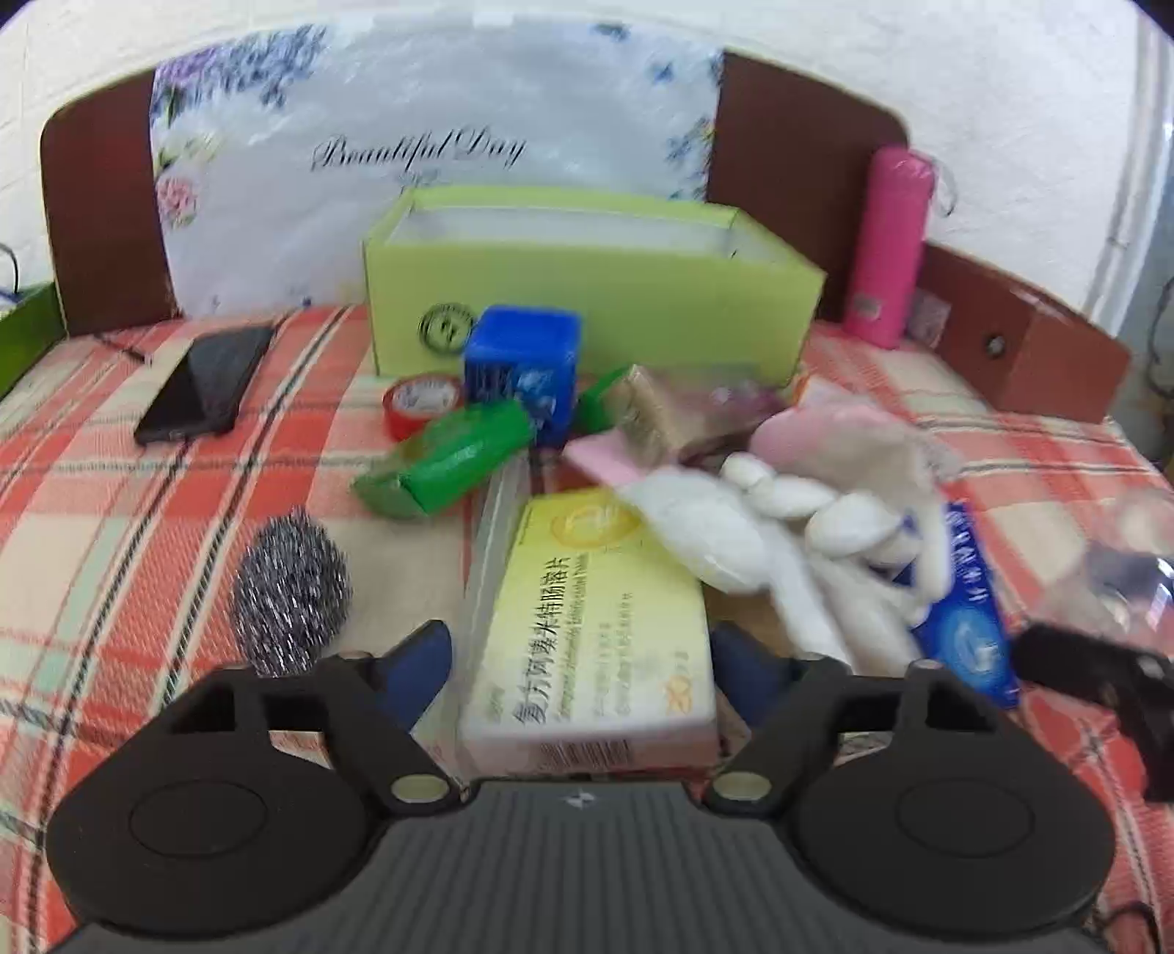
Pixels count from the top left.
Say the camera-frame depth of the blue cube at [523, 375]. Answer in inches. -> 10.1 in.
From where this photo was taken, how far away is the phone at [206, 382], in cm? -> 29.6 cm.
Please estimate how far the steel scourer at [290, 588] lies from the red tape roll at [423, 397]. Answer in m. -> 0.145 m.
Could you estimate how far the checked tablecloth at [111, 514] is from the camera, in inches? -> 8.3 in.
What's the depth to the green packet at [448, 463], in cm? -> 22.5 cm.
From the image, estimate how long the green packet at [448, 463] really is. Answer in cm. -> 8.4 cm.
